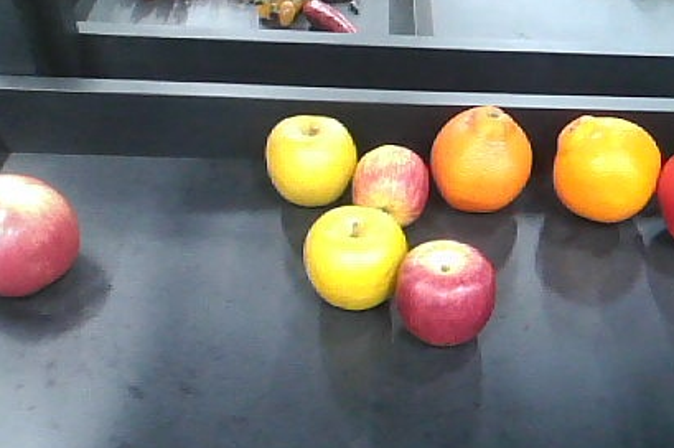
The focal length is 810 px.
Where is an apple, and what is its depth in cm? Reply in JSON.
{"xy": [9, 226], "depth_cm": 59.4}
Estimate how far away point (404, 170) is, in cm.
69.5
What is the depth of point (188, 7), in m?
0.996
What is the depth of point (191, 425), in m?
0.569
